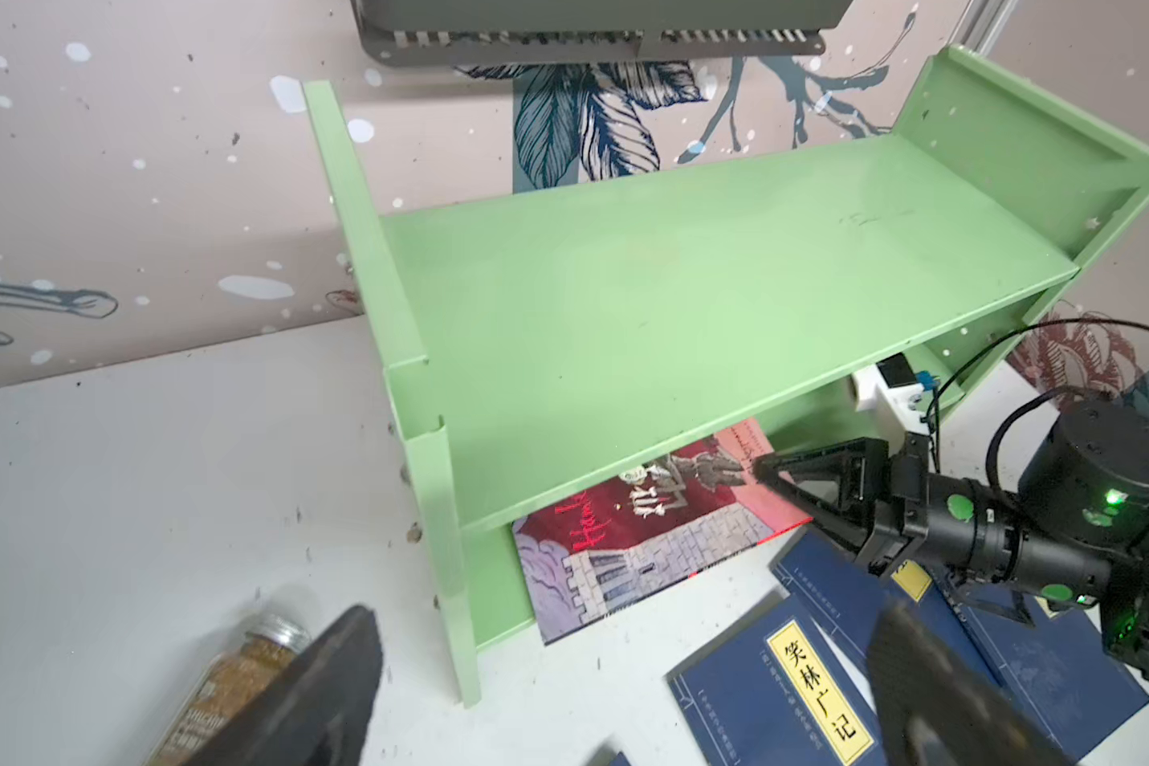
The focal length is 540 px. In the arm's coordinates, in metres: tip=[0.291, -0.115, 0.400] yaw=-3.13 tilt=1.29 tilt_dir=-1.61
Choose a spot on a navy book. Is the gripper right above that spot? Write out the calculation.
Navy book: at (778, 714)
Where the gripper would land: below the image
Gap right in the image ~ 0.182 m
Gap up in the image ~ 0.077 m
Image right, in the arm's axes = (cos(yaw), sin(yaw)) = (cos(-3.13), sin(-3.13)) = (-1.000, -0.012)
Image up, in the arm's axes = (-sin(yaw), cos(yaw)) = (0.012, -1.000)
Move = gap right * image right + gap up * image up = 0.182 * (-1.000, -0.012) + 0.077 * (0.012, -1.000) = (-0.181, -0.079) m
Goal = tip + move = (0.291, -0.115) + (-0.181, -0.079) = (0.110, -0.194) m
Distance to move = sqrt((-0.181)**2 + (-0.079)**2) = 0.197 m
Lined up (within 0.02 m)? 0.197 >= 0.02, so no
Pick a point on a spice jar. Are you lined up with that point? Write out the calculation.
Spice jar: at (275, 640)
Where the gripper would land: below the image
Gap right in the image ~ -0.187 m
Gap up in the image ~ 0.102 m
Image right, in the arm's axes = (cos(yaw), sin(yaw)) = (cos(-3.13), sin(-3.13)) = (-1.000, -0.012)
Image up, in the arm's axes = (-sin(yaw), cos(yaw)) = (0.012, -1.000)
Move = gap right * image right + gap up * image up = -0.187 * (-1.000, -0.012) + 0.102 * (0.012, -1.000) = (0.188, -0.100) m
Goal = tip + move = (0.291, -0.115) + (0.188, -0.100) = (0.479, -0.215) m
Distance to move = sqrt(0.188**2 + (-0.100)**2) = 0.213 m
Lined up (within 0.02 m)? 0.213 >= 0.02, so no
